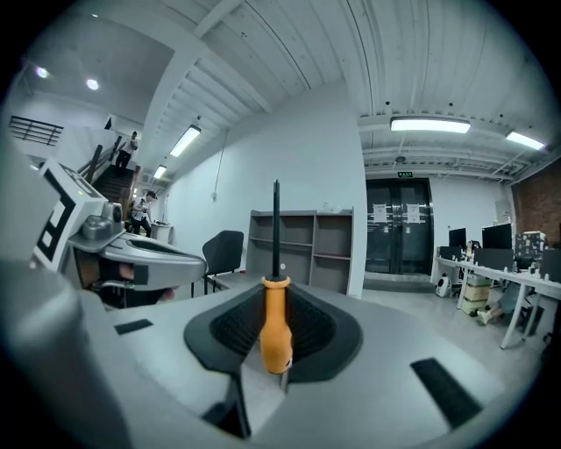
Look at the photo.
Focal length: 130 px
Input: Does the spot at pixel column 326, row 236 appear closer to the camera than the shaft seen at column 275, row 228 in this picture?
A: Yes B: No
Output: B
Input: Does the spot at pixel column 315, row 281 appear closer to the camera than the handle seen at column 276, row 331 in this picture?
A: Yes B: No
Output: B
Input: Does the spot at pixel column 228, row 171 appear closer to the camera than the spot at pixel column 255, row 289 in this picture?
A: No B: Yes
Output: A
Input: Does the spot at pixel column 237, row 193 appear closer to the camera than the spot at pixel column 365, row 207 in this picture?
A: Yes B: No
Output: B
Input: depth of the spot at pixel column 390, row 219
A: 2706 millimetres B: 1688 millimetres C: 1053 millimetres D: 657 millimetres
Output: A
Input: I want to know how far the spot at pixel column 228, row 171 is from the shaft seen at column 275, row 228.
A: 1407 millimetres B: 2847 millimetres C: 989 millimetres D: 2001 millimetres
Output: D
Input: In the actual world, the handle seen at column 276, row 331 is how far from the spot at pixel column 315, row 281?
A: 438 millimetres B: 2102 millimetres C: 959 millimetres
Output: C
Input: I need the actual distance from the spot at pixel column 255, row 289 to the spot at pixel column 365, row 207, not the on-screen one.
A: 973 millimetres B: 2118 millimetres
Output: A
